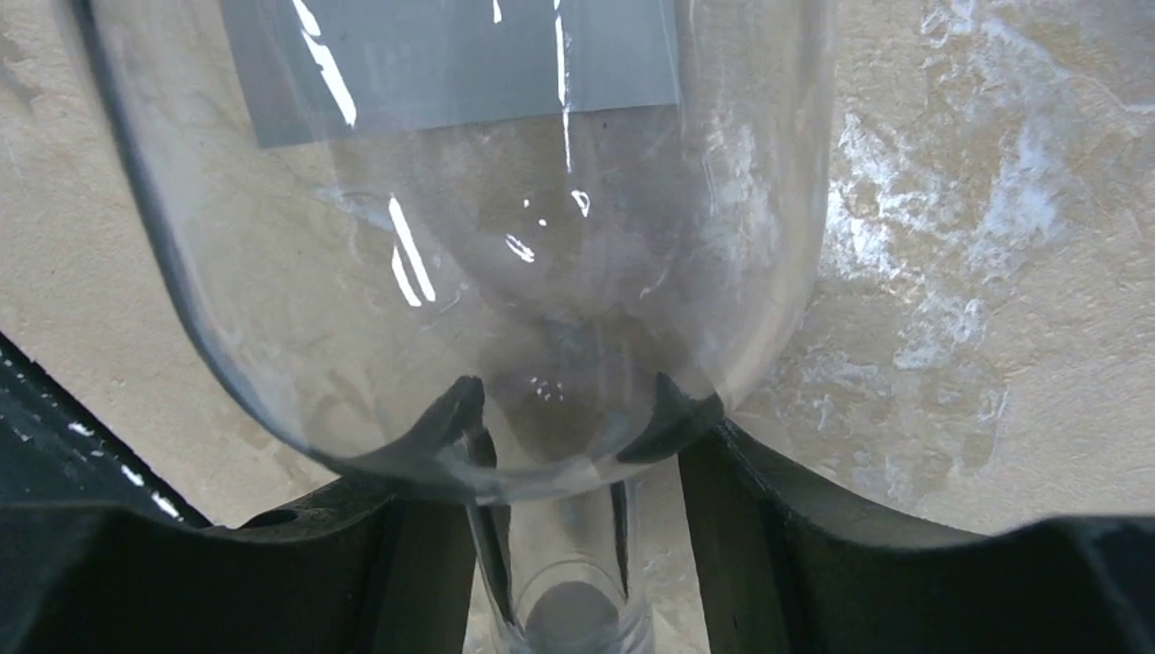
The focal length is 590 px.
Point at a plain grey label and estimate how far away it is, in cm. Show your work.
Position in the image: (450, 68)
Endpoints: (239, 73), (676, 73)
Apparent size = 676 − 239 = 437 px
Physical size ≈ 9.8 cm
Distance from the camera = focal length × physical size ÷ apparent size = 590 × 9.8 ÷ 437 = 13.2 cm
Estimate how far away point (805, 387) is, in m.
0.146
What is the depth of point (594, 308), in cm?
14.3
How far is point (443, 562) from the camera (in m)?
0.098
